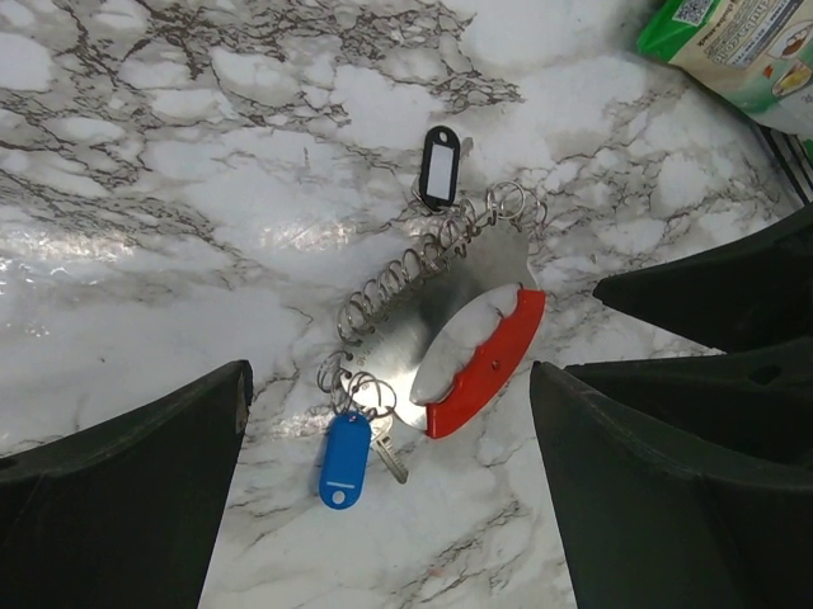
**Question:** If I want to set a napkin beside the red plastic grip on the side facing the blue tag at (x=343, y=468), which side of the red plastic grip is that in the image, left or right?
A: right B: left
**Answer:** B

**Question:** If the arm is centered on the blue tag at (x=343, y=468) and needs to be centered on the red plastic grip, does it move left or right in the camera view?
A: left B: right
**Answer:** B

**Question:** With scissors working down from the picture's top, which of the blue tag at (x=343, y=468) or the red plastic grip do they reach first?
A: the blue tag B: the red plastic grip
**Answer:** B

